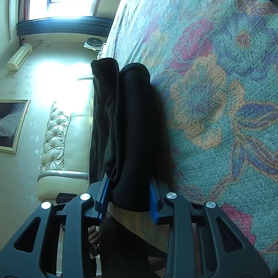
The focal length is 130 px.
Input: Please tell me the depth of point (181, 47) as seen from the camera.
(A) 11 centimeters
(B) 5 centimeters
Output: A
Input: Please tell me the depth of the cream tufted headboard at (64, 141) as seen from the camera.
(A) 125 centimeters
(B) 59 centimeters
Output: A
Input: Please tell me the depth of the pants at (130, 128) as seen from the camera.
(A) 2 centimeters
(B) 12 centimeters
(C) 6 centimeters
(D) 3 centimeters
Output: B
